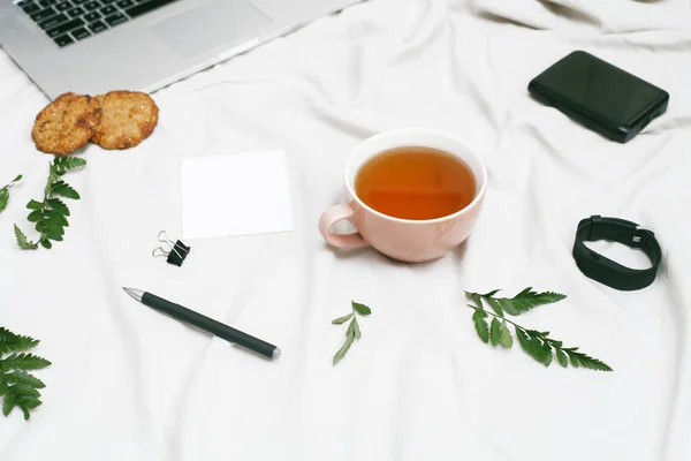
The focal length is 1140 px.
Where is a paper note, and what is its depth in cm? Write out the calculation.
Pixel: (235, 195)
Endpoints: (182, 201), (288, 189)
Apparent size = sqrt((288 - 182)**2 + (201 - 189)**2) = 107 px
Physical size ~ 8.7 cm
Distance = focal length * physical size / apparent size = 1140 * 8.7 / 107 = 92.7 cm
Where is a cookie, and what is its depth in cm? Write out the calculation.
Pixel: (66, 123)
Endpoints: (36, 146), (96, 100)
Apparent size = sqrt((96 - 36)**2 + (146 - 100)**2) = 76 px
Physical size ~ 6.5 cm
Distance = focal length * physical size / apparent size = 1140 * 6.5 / 76 = 97.5 cm
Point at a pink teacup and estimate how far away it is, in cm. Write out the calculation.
Pixel: (397, 228)
Endpoints: (324, 237), (486, 171)
Apparent size = sqrt((486 - 324)**2 + (237 - 171)**2) = 175 px
Physical size ~ 13.0 cm
Distance = focal length * physical size / apparent size = 1140 * 13.0 / 175 = 84.7 cm
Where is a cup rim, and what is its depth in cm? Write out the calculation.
Pixel: (418, 220)
Endpoints: (343, 174), (486, 182)
Apparent size = sqrt((486 - 343)**2 + (182 - 174)**2) = 143 px
Physical size ~ 10.4 cm
Distance = focal length * physical size / apparent size = 1140 * 10.4 / 143 = 82.9 cm
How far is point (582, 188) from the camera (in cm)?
92.8
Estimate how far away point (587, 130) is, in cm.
97.8
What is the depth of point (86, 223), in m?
0.919
